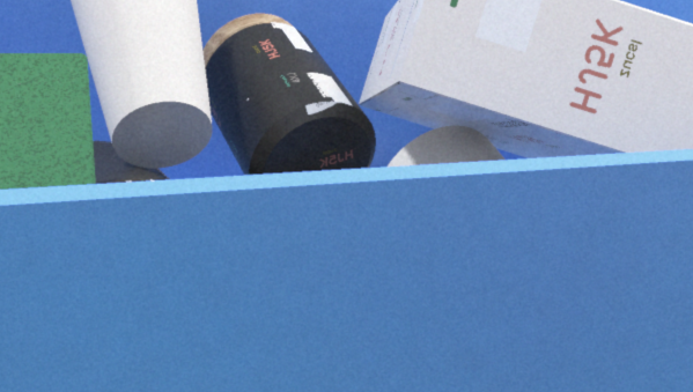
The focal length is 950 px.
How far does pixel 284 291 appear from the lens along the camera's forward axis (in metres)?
0.255

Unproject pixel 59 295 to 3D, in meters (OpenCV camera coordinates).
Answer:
(-0.068, 0.024, 0.226)

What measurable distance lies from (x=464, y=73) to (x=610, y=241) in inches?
4.50

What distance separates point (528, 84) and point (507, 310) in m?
0.128

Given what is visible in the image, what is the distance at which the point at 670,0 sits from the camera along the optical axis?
69.3 cm

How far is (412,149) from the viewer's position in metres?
0.491

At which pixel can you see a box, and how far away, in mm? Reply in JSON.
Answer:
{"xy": [570, 67], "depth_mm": 393}

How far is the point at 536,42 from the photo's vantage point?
391 millimetres

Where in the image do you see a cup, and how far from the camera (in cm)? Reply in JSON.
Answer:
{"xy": [144, 45], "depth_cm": 44.9}

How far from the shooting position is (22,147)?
342 millimetres

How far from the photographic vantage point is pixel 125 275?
231 millimetres

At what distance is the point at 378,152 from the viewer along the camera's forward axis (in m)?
0.738

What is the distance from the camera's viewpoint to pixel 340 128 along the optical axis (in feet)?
1.703

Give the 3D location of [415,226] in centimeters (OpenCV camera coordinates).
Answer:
(1.9, 0.8, 26.5)

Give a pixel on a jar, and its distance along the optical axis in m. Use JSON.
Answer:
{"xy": [282, 101], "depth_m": 0.514}
